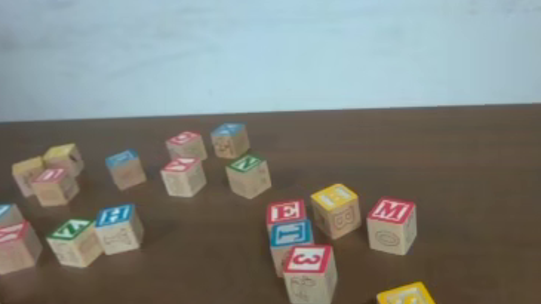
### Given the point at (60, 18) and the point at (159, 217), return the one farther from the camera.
The point at (60, 18).

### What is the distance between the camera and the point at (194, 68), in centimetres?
About 68.4 centimeters.

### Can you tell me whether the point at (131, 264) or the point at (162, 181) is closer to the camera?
The point at (131, 264).

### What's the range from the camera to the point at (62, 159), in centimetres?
About 59.6 centimeters.

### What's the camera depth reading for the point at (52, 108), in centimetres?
About 80.1 centimeters.

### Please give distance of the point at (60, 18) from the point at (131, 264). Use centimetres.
About 43.7 centimeters.

